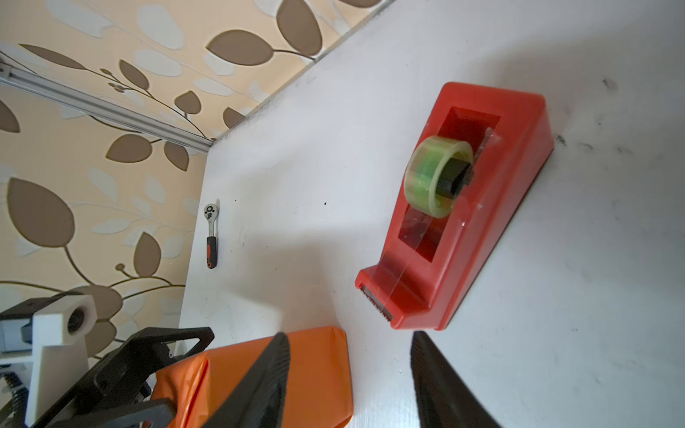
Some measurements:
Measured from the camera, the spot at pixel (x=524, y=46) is 7.3 inches away.
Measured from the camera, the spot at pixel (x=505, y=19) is 7.9 inches away.
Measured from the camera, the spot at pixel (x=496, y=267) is 6.8 inches away.
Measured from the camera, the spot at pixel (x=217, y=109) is 23.5 inches away.
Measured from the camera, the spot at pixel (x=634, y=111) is 5.5 inches away.
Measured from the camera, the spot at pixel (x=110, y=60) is 18.2 inches away.
